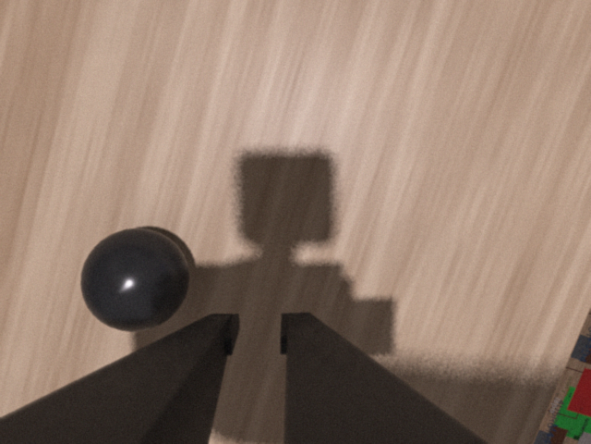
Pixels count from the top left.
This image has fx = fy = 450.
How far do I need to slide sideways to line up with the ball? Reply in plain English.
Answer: The left/right displacement of the ball relative to the tool tip is 4.4 centimetres to the left.
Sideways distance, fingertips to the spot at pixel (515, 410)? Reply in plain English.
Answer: Seen from the wrist camera, the spot at pixel (515, 410) is offset from the fingertips by 11.2 centimetres to the right.
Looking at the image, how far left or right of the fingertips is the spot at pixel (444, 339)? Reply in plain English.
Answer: To be in line with the spot at pixel (444, 339), the fingertips should slide 7.8 centimetres to the right.
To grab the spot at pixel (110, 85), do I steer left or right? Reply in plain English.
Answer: Relative to the end effector, the spot at pixel (110, 85) falls on the left.
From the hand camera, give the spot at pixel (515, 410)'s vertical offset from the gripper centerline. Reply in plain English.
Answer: For the arm to point straight at the spot at pixel (515, 410), its up/down shift in the gripper's own frame is 6.1 centimetres down.
